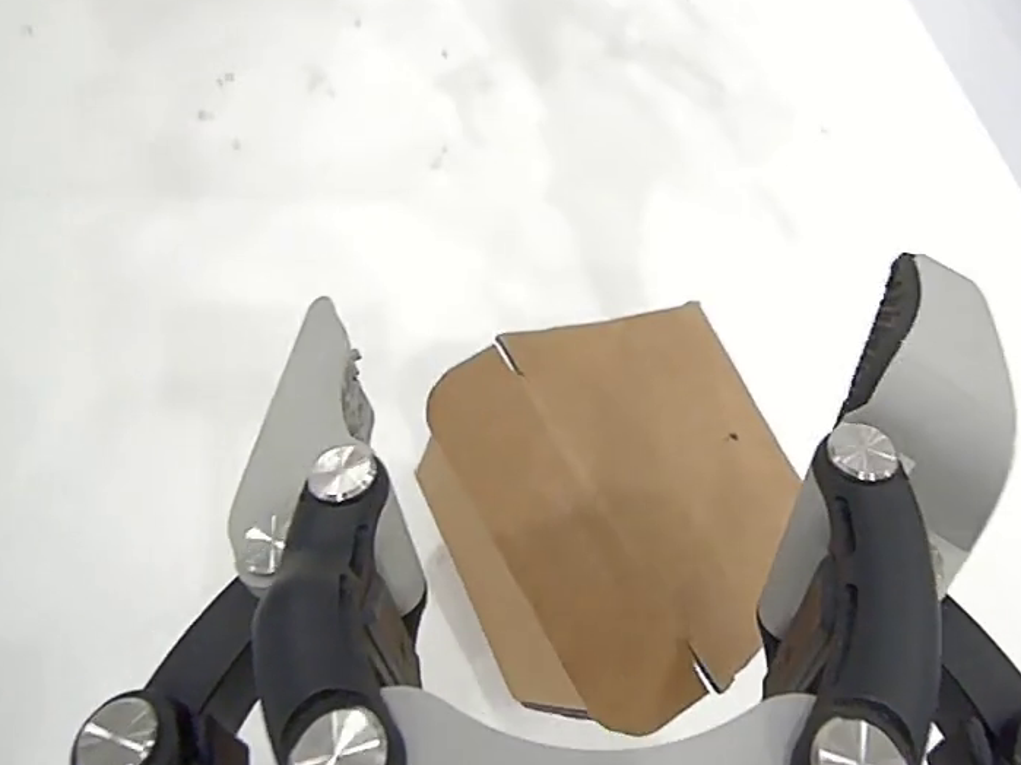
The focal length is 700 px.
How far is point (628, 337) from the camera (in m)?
0.188
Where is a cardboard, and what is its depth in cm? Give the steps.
Position in the image: (606, 483)
Edges: (542, 331), (701, 695)
Size in the image = √((701 − 542)² + (695 − 331)²) = 397 px
Actual size ≈ 8.8 cm
Distance = focal length × actual size ÷ size in the image = 700 × 8.8 ÷ 397 = 15.5 cm
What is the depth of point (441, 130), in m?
0.308
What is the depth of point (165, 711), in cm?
7.4
